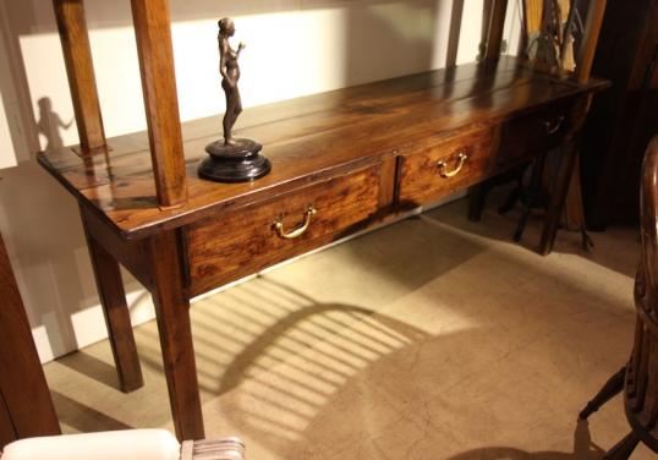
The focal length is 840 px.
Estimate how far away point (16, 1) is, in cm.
248.1
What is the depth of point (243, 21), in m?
2.933
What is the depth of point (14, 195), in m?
2.676
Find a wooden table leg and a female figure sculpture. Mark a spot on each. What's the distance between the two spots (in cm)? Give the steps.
Wooden table leg: at (175, 334), depth ≈ 231.8 cm
Female figure sculpture: at (231, 148), depth ≈ 234.3 cm
Offset across the image ≈ 53.5 cm
Depth offset = 234.3 - 231.8 = 2.5 cm
Straight-line distance = sqrt(offset across the image^2 + depth offset^2) = sqrt(53.5^2 + 2.5^2) = 53.6 cm
